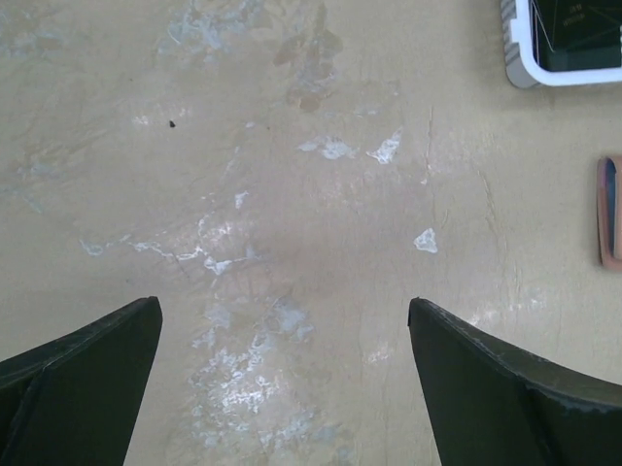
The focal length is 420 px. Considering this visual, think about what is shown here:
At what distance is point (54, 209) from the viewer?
284mm

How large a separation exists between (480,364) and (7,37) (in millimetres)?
349

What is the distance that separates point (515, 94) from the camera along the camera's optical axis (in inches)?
11.64

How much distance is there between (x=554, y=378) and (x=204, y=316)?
245mm

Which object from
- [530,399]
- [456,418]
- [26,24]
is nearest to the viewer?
[530,399]

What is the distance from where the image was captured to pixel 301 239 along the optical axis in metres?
0.29

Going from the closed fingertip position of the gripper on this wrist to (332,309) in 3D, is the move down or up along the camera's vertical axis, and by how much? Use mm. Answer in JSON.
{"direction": "down", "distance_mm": 28}

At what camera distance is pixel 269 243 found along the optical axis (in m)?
0.29

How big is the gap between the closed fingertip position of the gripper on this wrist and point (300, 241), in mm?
145

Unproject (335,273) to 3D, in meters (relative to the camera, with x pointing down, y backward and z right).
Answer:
(0.028, -0.293, 0.017)

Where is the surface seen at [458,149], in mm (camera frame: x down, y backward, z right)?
(-58, -295, 103)

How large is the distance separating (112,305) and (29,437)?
0.23 metres

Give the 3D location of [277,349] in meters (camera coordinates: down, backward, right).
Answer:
(0.082, -0.292, -0.024)

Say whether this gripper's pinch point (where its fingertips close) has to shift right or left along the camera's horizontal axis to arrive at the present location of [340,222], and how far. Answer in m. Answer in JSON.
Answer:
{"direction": "right", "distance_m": 0.031}

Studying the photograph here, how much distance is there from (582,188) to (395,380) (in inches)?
7.54

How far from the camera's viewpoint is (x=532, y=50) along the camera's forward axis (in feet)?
0.86

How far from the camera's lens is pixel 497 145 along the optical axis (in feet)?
0.97

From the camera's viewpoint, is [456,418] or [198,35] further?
[198,35]

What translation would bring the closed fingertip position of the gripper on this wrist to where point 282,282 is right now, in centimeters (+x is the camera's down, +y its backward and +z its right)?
(0.9, -14.4, -1.0)

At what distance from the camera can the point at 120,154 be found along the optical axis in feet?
0.93

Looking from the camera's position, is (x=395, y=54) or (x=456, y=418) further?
(x=395, y=54)

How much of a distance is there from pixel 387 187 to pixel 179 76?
16.3 cm

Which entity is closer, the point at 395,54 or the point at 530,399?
the point at 530,399

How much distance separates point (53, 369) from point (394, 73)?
0.27 meters

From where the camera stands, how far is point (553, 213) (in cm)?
29.9

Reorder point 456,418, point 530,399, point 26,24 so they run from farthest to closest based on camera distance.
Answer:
point 26,24, point 456,418, point 530,399

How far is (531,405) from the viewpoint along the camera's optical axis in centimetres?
7.0
